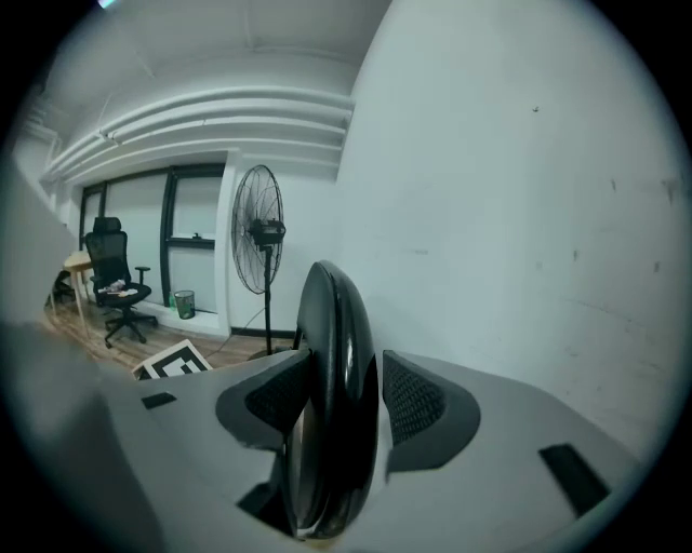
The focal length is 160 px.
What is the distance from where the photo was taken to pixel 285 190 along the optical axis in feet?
4.342

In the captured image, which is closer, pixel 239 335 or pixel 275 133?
pixel 275 133

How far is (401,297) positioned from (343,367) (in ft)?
0.665

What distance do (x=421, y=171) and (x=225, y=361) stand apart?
65.11 inches

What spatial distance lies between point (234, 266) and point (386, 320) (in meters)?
1.512

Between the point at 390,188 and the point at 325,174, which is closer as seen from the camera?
the point at 390,188

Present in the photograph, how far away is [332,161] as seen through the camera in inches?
53.07

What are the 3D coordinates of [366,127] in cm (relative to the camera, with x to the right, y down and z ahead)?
(9.5, -65.5, 59.1)

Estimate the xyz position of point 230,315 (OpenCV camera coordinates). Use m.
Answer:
(-1.132, 0.428, 1.408)

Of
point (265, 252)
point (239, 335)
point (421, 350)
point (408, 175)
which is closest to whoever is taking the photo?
point (421, 350)

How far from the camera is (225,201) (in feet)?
3.912

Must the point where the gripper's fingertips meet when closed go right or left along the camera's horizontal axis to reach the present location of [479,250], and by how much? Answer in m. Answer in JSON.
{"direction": "right", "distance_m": 0.146}

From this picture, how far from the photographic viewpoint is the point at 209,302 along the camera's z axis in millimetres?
1563

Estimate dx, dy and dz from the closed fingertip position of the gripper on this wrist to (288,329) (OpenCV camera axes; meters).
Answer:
(-0.564, 0.523, 1.445)

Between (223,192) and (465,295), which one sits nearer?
(465,295)

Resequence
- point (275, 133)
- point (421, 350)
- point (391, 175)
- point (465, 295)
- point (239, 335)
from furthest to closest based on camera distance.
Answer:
point (239, 335) → point (275, 133) → point (391, 175) → point (421, 350) → point (465, 295)

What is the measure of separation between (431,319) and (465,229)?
0.392ft

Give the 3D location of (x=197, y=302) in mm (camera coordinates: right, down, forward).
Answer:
(-1746, 356, 1534)

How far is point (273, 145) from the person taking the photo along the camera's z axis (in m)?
1.210

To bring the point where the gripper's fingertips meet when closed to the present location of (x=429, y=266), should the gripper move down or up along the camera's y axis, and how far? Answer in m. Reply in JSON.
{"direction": "up", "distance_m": 0.062}

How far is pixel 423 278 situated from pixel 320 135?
166.4cm

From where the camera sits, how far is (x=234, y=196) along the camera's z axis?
1.239 m

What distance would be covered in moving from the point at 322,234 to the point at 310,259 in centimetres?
24.8

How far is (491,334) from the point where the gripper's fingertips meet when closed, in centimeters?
14.4

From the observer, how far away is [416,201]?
0.828 ft

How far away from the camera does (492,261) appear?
12.5cm

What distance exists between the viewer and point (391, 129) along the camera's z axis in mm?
347
